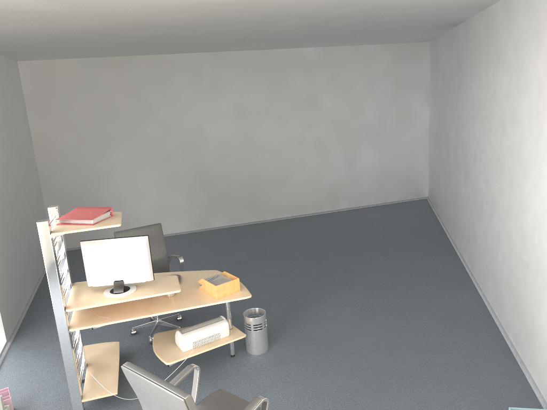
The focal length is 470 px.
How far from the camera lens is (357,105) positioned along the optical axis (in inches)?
342

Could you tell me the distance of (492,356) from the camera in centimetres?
406

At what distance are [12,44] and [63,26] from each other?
1339 mm

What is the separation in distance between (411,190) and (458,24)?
3.89 m

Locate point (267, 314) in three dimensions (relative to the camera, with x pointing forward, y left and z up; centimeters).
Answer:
(508, 6, -118)

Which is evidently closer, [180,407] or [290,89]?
[180,407]

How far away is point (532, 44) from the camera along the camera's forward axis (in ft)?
11.6

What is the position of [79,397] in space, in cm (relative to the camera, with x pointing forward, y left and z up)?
(362, 148, -147)

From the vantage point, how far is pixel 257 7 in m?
3.82

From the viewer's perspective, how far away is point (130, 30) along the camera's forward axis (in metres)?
4.62

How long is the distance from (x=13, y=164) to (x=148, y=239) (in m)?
3.36

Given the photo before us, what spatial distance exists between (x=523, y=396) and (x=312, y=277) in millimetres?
2866

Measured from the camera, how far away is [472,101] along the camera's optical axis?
551 centimetres

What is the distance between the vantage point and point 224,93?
795 centimetres

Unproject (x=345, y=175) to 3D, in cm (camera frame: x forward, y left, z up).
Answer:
(891, -135, 55)

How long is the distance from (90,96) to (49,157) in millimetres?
1139

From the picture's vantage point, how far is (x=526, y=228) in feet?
12.3

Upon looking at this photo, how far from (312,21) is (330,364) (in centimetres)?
337

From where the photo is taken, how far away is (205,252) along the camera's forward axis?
7214 millimetres

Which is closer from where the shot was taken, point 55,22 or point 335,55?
point 55,22

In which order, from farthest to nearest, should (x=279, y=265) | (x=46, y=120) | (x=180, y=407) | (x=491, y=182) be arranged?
(x=46, y=120), (x=279, y=265), (x=491, y=182), (x=180, y=407)

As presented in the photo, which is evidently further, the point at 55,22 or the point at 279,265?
the point at 279,265

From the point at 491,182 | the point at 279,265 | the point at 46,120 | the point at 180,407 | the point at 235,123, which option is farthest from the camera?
the point at 235,123
